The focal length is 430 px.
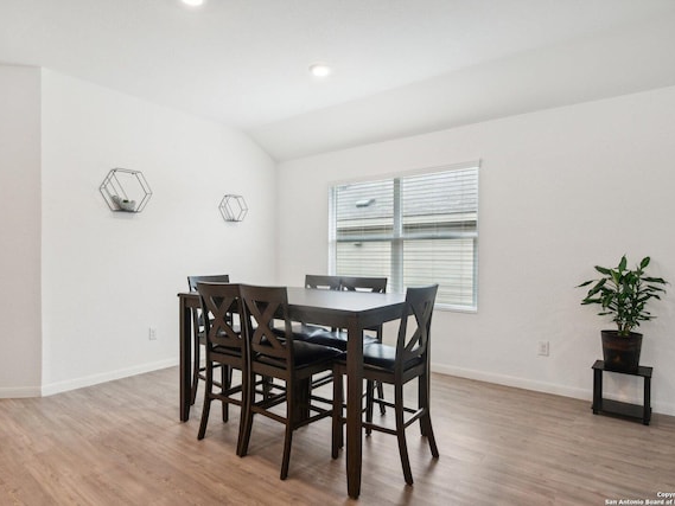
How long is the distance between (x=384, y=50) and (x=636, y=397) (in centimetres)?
318

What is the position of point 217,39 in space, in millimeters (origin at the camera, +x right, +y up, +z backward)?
(-830, 1477, -2944)

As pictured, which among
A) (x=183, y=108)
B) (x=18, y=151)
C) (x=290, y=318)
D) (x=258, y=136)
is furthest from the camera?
(x=258, y=136)

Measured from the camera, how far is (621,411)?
3.10m

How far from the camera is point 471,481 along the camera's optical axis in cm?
220

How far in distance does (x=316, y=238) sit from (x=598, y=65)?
126 inches

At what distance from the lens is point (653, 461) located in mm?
2436

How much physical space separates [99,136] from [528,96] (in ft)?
12.2

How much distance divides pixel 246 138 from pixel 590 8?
12.1 feet

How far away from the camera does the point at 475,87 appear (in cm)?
357

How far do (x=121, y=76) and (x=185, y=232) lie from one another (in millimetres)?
1603

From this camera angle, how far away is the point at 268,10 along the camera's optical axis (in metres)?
2.59

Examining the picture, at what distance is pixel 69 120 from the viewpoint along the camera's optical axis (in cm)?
359

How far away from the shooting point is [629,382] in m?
3.28

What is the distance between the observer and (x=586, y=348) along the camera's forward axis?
3439 millimetres

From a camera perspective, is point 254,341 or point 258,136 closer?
point 254,341

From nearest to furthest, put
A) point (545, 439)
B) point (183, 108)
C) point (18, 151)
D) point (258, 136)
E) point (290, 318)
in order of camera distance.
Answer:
point (290, 318) → point (545, 439) → point (18, 151) → point (183, 108) → point (258, 136)

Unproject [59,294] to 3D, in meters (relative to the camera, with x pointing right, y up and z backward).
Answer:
(-2.34, -0.35, -3.55)

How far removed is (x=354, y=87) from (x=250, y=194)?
205cm

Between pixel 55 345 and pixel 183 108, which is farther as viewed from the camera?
pixel 183 108

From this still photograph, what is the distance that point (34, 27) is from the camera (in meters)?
2.78

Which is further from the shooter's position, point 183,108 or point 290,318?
point 183,108

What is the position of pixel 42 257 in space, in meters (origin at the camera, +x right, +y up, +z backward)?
(-2.41, -0.04, -3.43)
